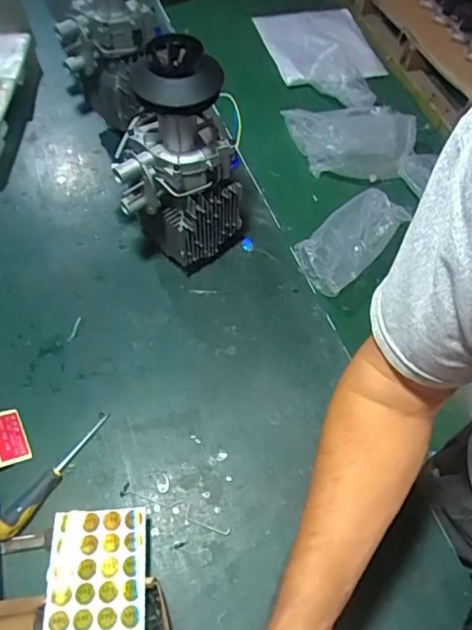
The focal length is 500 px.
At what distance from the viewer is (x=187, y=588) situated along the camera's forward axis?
0.586 metres

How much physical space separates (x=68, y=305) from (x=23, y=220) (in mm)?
209

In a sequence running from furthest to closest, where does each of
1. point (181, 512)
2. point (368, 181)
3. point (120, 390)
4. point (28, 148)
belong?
point (368, 181), point (28, 148), point (120, 390), point (181, 512)

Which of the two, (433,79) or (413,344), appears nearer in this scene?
(413,344)

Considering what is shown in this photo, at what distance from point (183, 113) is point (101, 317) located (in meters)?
0.337

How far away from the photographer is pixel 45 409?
0.701 m

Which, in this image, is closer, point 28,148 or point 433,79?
point 28,148

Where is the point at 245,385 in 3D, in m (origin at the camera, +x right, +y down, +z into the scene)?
(0.014, 0.102, 0.718)

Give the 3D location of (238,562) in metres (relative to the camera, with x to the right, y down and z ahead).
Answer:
(0.003, 0.298, 0.598)

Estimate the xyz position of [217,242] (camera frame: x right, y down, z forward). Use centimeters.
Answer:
(-3.0, -11.5, 79.3)

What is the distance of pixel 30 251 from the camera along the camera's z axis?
0.827 metres

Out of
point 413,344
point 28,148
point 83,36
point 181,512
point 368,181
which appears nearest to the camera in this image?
point 413,344

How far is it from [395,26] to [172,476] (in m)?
2.313

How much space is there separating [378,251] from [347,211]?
0.181 meters

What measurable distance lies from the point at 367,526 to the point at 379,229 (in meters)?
1.475

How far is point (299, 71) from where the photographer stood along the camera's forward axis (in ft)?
6.870

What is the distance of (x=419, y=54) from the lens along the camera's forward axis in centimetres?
216.4

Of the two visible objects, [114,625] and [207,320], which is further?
[207,320]

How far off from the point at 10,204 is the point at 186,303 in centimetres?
38.8

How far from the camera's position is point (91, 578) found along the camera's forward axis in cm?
55.3

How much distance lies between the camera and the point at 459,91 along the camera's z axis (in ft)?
7.241

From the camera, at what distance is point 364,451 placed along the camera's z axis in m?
0.402

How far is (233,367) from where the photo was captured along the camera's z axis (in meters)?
0.731
